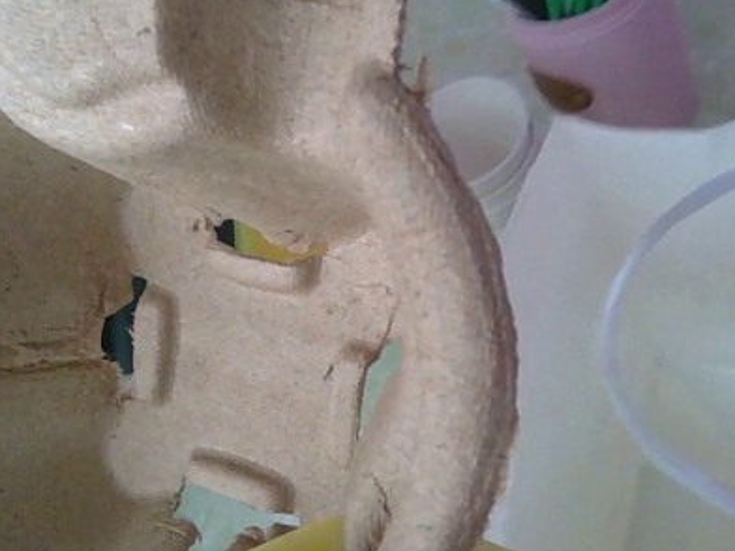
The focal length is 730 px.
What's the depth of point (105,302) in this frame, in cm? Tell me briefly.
The distance between the lens and point (105,302) is 12.0 centimetres.
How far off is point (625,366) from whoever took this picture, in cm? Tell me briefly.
Point (625,366) lies at roughly 48.8 centimetres from the camera.
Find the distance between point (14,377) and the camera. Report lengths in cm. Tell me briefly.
Seen from the camera, point (14,377) lies at a depth of 11.3 centimetres.
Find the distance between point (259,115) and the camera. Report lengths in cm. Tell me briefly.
Looking through the camera, point (259,115) is about 6.9 centimetres away.
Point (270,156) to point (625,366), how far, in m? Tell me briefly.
As the crow flies, point (270,156) to point (625,366) is 0.460 metres.
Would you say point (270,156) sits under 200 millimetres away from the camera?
Yes.
